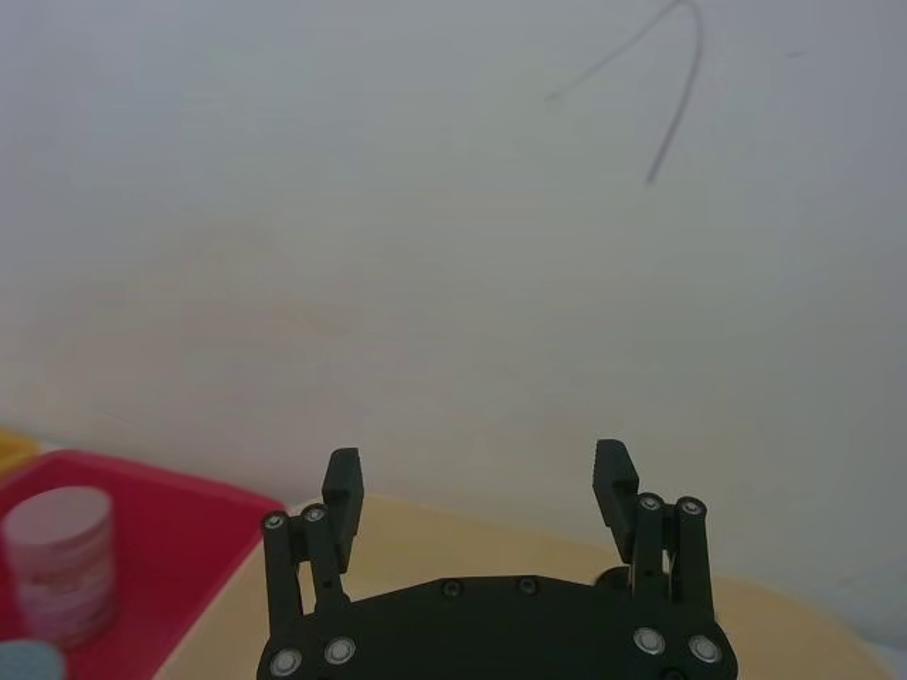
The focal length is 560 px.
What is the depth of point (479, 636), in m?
0.101
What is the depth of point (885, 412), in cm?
37.0
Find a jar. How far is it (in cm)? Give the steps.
Location: (57, 584)
Opposite edges: (56, 488), (67, 648)
Size in pixels = sqrt((67 - 56)**2 + (648 - 488)**2) = 160 px
Real size ~ 9.1 cm
Distance from the camera = focal length * real size / size in pixels = 560 * 9.1 / 160 = 31.9 cm
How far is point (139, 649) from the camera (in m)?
0.325
